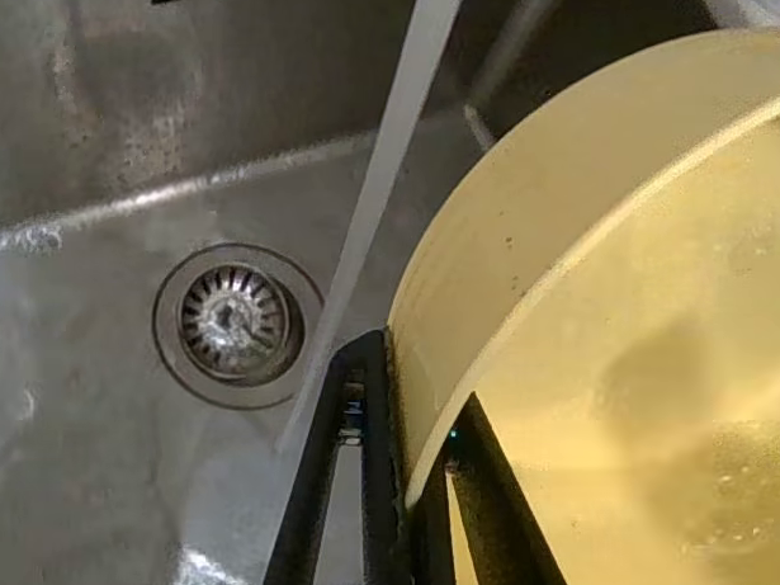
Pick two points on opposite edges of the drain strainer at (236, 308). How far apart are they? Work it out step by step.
True size ≈ 11.3 cm
Opposite edges: (210, 401), (255, 246)
Size in the image = √((255 − 210)² + (401 − 246)²) = 161 px
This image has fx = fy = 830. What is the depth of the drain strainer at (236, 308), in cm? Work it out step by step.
Distance = focal length × true size / size in the image = 830 × 11.3 / 161 = 58.3 cm
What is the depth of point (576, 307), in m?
0.167
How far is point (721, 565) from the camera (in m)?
0.174
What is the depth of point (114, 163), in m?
0.517
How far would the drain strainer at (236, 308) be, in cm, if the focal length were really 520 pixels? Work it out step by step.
Distance = focal length × true size / size in the image = 520 × 11.3 / 161 = 36.5 cm
